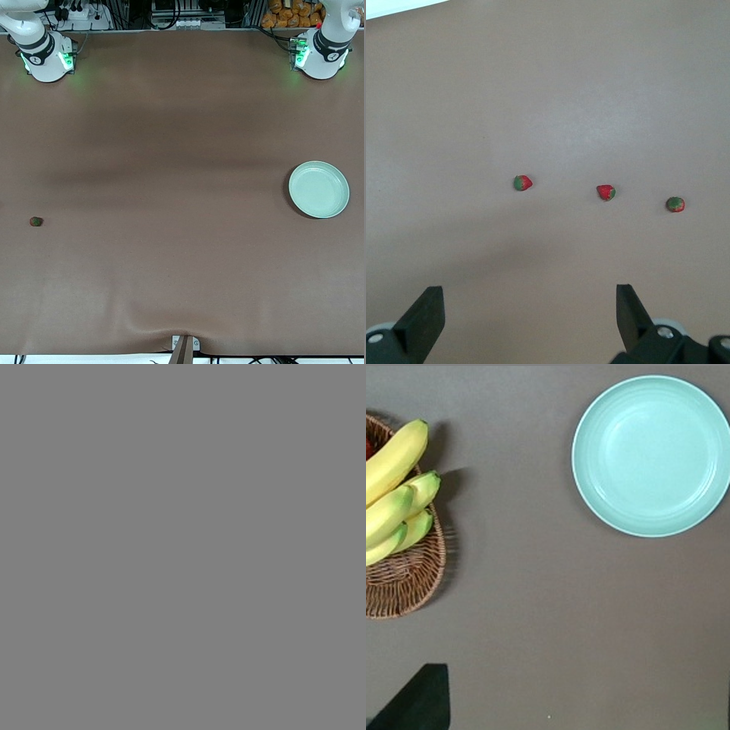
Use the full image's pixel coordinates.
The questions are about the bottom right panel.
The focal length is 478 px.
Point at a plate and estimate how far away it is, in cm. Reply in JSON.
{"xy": [654, 455], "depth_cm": 60.7}
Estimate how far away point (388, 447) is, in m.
0.549
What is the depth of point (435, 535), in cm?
61.5
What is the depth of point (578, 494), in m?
0.626
